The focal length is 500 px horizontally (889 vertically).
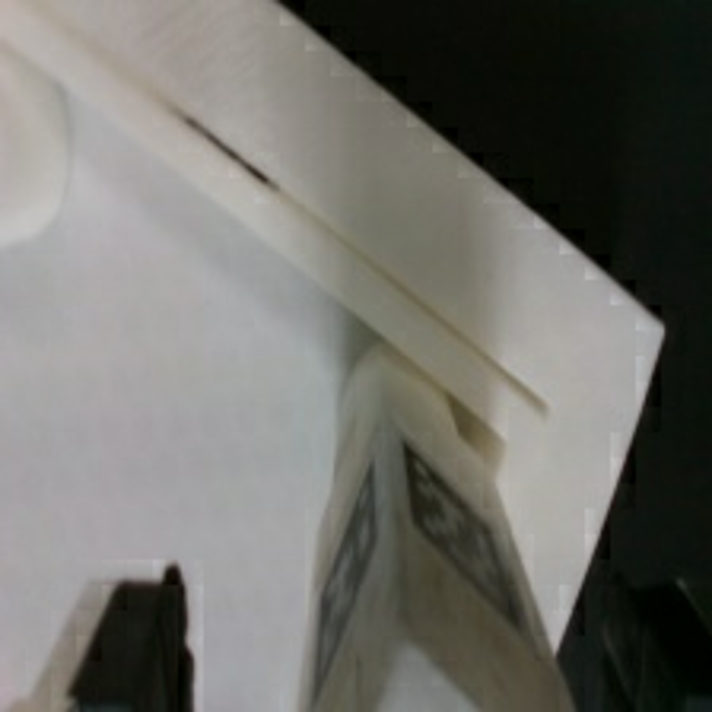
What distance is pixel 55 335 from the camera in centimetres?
14.0

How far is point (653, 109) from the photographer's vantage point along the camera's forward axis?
0.445 feet

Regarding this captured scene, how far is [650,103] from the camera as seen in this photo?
0.135 m

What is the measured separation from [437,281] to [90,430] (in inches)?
4.01

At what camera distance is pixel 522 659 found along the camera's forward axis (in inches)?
2.78

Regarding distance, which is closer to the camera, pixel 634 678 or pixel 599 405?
pixel 634 678

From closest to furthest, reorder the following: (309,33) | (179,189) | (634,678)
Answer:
1. (634,678)
2. (309,33)
3. (179,189)

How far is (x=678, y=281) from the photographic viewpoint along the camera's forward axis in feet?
0.466

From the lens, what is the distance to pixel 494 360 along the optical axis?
0.118m

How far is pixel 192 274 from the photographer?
0.138 meters

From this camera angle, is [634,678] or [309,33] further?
[309,33]

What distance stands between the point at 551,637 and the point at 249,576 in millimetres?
85

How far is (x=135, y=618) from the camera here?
0.074 meters

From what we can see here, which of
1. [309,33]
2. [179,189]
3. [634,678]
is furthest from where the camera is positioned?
[179,189]

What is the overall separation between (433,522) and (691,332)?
0.347 ft

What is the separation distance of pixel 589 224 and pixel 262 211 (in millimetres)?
90

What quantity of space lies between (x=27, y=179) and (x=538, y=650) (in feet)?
0.423

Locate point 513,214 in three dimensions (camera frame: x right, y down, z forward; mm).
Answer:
(34, -17, 113)

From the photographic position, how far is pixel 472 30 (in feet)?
0.434

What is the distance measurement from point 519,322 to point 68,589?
137mm

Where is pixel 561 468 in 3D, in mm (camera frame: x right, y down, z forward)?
(48, 16, 122)

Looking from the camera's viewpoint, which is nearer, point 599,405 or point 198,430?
point 599,405

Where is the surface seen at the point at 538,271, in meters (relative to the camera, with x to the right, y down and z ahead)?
(0.041, -0.010, 0.115)
